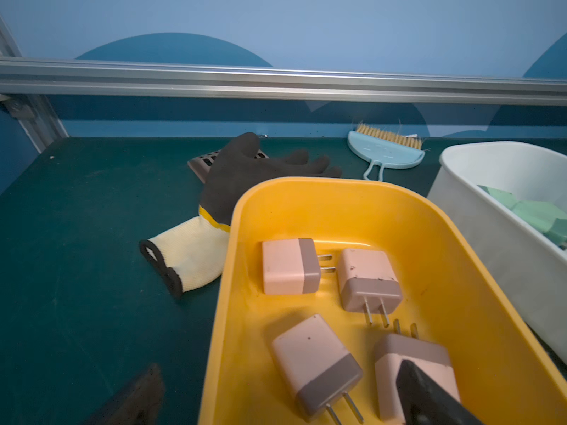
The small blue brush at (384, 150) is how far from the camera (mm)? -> 371 millimeters from the camera.
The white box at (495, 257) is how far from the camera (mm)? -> 199 millimeters from the camera.
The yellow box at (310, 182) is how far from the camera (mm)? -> 201 millimeters from the camera.
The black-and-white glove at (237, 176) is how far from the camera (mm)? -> 252 millimeters from the camera.
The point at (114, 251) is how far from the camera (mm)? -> 211 millimeters from the camera.
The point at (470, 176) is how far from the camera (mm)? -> 298 millimeters from the camera.
